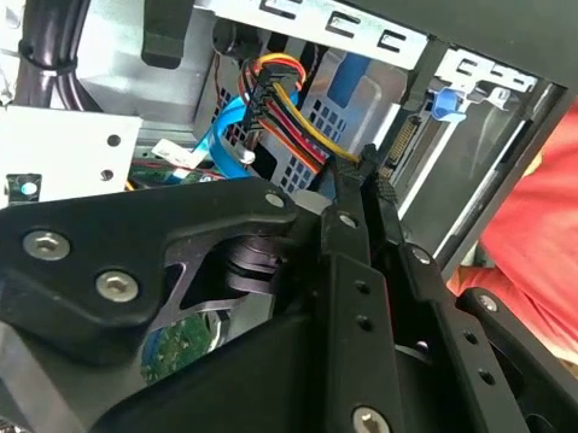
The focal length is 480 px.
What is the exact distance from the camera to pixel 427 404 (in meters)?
0.079

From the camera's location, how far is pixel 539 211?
0.730 meters

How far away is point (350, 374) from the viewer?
0.228ft

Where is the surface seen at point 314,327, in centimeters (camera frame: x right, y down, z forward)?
(0.5, 2.0, 8.5)

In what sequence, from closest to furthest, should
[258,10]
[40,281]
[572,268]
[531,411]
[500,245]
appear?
[40,281], [531,411], [258,10], [572,268], [500,245]

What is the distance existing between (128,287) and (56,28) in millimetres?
80

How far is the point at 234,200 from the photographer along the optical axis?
0.105 m

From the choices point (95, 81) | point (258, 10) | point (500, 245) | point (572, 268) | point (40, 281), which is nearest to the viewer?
point (40, 281)

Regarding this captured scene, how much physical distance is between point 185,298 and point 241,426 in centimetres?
4.9

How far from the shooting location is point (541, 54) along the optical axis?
0.634 feet

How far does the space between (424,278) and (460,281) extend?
76.4 cm

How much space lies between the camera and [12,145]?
109 mm

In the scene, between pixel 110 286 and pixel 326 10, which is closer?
pixel 110 286

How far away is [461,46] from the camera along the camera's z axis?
0.163m

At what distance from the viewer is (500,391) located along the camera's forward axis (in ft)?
0.255

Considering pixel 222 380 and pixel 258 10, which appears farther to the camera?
pixel 258 10

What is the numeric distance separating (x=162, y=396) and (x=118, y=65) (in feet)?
0.844

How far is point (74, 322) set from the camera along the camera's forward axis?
2.62 inches

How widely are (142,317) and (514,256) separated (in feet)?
2.653

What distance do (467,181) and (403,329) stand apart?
0.182 metres

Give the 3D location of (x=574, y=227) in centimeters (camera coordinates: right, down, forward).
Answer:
(43.2, 1.6, 69.3)

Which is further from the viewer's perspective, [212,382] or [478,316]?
[478,316]

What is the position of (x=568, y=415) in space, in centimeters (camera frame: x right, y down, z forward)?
(5.3, 3.8, 8.6)
